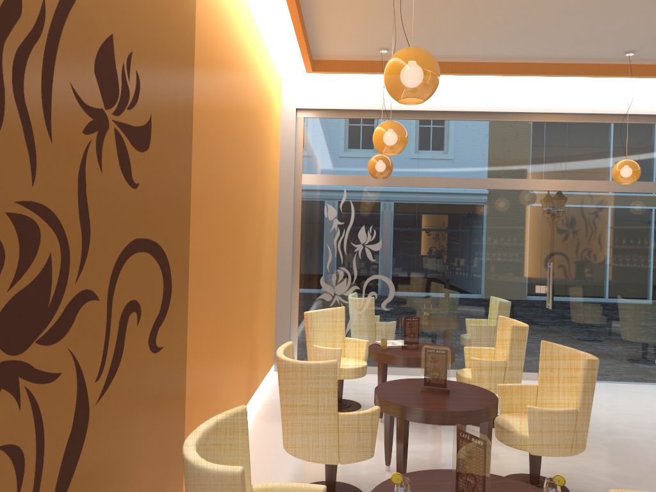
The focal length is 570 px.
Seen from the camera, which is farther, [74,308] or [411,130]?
[411,130]

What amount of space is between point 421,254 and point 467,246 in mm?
607

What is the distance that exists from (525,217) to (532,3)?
298 cm

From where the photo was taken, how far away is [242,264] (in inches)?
205

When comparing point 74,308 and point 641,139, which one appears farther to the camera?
point 641,139

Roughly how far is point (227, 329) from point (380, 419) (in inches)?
74.5

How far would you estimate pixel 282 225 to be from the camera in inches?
296

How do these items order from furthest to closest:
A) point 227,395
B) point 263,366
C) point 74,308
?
1. point 263,366
2. point 227,395
3. point 74,308

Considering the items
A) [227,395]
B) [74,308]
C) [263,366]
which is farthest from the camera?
[263,366]

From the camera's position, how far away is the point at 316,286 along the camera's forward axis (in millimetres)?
7600

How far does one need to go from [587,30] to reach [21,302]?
235 inches

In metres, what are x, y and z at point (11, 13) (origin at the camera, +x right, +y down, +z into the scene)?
(-0.92, -0.68, 1.66)

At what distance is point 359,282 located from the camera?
24.9 feet

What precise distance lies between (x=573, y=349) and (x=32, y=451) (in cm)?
372

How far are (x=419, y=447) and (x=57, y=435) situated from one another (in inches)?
139

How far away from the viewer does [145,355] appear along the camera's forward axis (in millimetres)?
2824

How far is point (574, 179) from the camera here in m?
7.44

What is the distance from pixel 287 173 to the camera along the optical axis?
7.52 meters

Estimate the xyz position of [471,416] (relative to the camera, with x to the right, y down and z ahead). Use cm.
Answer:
(93, 110, 368)

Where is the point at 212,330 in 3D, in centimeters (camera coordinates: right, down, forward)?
(-85, 62, 416)

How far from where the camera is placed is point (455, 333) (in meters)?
7.52

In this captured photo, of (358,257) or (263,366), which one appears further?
(358,257)

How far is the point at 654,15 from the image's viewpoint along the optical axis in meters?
5.44
